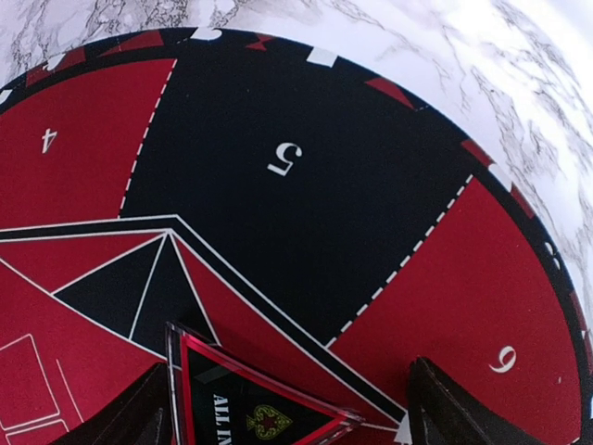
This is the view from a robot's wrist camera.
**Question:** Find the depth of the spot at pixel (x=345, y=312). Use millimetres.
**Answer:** 102 mm.

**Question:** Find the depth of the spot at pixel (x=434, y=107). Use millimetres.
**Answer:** 127 mm.

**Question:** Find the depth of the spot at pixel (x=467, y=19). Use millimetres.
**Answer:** 148 mm.

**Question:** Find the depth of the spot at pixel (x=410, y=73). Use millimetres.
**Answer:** 132 mm.

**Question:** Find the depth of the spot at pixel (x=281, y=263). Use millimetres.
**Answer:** 106 mm.

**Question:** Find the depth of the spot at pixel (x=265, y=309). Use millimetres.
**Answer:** 102 mm.

